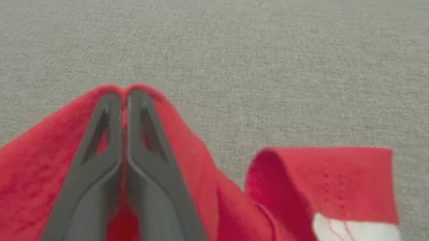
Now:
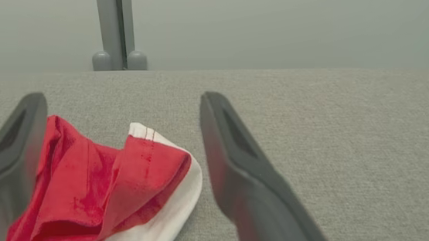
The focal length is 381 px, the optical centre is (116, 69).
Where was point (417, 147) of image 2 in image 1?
out of view
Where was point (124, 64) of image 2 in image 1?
out of view
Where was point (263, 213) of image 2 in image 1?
on the gripper
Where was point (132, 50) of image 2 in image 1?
out of view
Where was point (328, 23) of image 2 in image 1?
out of view
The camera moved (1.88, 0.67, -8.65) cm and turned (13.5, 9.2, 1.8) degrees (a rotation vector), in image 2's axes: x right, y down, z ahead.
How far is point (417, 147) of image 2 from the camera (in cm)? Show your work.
In image 1: out of view, so can't triangulate
Estimated depth ≈ 28.8 cm
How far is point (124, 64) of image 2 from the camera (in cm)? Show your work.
In image 1: out of view, so can't triangulate
Estimated depth ≈ 81.8 cm
